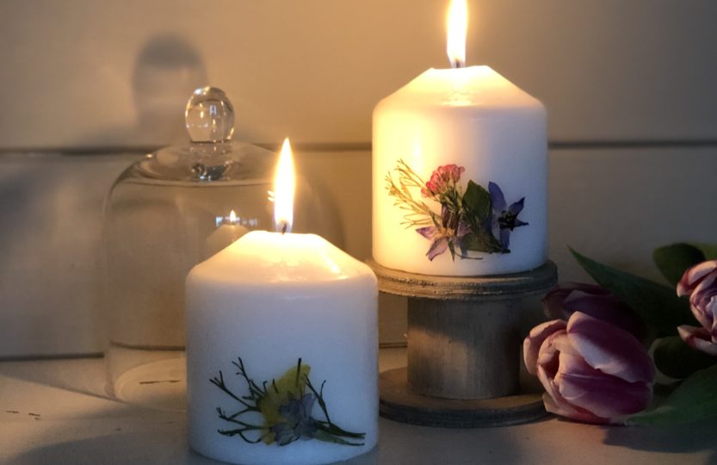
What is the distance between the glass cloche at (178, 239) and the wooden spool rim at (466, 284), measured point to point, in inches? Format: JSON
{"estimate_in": 5.8}
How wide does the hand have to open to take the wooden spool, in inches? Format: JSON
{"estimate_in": 3.2}
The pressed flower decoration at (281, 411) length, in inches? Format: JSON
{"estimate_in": 2.4}
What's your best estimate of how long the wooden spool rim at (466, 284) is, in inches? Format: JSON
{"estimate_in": 2.9}
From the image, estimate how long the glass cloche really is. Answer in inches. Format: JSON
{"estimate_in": 5.6}
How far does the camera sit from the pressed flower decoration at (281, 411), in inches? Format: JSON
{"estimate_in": 22.0}
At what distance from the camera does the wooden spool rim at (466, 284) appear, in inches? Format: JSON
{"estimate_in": 24.2}
